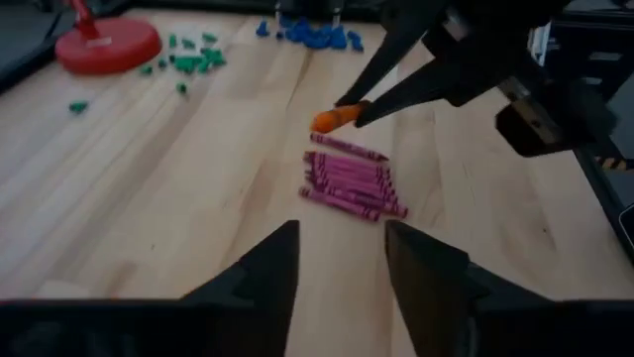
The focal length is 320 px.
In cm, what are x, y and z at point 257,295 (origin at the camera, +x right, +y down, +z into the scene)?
(-1.2, 2.1, 6.0)

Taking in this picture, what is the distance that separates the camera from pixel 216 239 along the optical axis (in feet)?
0.924

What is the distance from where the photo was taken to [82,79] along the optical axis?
45.8 centimetres

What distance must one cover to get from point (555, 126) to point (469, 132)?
21.3cm

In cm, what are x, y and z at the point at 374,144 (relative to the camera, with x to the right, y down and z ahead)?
(6.4, -4.2, 36.5)

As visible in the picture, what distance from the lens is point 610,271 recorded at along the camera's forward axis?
26.3 centimetres

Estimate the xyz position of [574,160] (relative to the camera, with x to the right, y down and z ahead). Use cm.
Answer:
(28.1, -2.3, 34.9)

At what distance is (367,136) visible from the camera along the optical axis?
373mm

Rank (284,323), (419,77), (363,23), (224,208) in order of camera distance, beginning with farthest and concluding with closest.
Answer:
(363,23) → (224,208) → (419,77) → (284,323)

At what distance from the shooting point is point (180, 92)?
17.11 inches

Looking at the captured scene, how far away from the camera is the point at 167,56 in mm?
502

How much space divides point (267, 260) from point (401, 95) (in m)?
0.128

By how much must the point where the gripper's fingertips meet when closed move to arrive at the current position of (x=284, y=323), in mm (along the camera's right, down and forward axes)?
(-19, 17, -29)

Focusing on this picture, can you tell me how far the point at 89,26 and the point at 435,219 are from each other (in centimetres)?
55.7

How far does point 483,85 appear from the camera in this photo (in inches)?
6.60

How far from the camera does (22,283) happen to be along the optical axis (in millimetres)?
253

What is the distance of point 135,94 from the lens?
431 mm

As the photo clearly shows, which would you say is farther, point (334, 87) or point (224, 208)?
point (334, 87)

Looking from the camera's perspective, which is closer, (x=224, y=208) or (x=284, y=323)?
(x=284, y=323)

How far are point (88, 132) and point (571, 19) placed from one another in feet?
2.466

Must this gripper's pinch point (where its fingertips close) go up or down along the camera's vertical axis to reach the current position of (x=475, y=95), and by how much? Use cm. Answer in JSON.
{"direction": "up", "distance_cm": 6.7}

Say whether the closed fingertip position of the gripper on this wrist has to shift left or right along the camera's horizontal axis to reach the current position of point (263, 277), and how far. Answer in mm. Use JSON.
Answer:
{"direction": "left", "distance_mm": 22}

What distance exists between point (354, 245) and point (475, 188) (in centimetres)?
14.2

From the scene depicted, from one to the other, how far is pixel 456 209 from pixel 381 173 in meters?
0.079

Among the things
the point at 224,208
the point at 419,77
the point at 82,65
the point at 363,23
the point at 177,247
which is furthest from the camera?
the point at 363,23

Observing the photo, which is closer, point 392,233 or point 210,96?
point 392,233

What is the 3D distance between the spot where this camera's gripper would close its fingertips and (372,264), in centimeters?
16.8
